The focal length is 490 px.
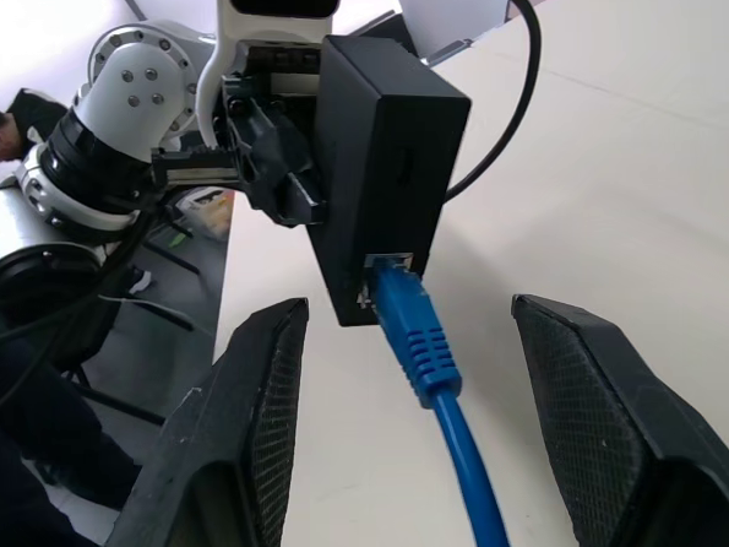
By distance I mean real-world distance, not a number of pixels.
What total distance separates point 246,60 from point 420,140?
0.331 ft

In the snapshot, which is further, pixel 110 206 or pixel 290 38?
pixel 110 206

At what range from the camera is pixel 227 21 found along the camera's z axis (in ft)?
0.550

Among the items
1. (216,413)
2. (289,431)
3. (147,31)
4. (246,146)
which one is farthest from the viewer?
(147,31)

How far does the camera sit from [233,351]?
0.078m

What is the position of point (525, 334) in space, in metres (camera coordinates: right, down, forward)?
(0.034, 0.013, 0.102)

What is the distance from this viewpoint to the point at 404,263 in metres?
0.106

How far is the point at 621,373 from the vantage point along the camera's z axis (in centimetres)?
6.7

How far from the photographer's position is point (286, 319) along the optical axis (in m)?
0.098

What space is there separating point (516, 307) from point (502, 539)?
5.7cm

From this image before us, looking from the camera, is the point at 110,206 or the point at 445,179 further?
the point at 110,206

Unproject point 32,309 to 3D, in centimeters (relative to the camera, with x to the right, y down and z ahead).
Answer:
(-18.4, 2.0, 26.5)

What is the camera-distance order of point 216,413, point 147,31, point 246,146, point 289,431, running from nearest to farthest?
point 216,413, point 289,431, point 246,146, point 147,31

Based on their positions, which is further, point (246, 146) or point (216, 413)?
point (246, 146)

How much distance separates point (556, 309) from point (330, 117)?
2.55 inches

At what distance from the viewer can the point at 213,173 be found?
6.91 inches

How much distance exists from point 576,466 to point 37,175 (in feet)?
0.917

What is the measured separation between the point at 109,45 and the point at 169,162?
0.322 feet

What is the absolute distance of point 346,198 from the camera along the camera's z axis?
0.105m

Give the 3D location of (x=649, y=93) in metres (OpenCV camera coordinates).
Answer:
(0.214, -0.135, 0.359)

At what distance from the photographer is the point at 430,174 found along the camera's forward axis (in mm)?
96

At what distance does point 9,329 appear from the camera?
10.65 inches

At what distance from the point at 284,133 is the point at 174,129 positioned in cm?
14.4
